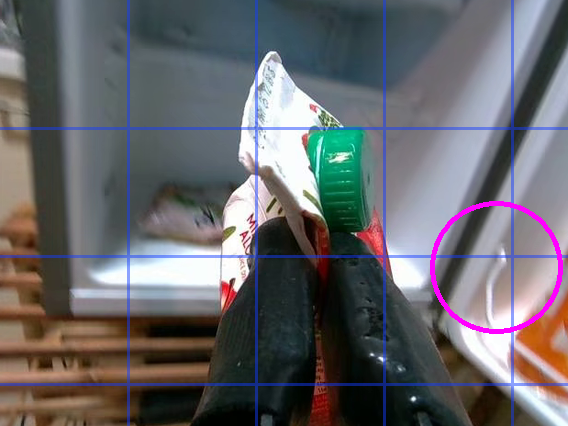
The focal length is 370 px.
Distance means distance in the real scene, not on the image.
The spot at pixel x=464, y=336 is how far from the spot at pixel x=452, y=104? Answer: about 24.9 cm
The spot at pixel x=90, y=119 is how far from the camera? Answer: about 26.9 cm
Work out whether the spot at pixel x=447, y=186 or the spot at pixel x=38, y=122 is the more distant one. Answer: the spot at pixel x=447, y=186
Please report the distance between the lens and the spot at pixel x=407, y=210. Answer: about 47.6 cm
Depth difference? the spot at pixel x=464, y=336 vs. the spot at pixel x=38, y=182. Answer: about 9.9 cm
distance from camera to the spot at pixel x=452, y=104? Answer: about 41.7 cm
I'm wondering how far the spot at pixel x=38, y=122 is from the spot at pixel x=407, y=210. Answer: about 40.0 cm
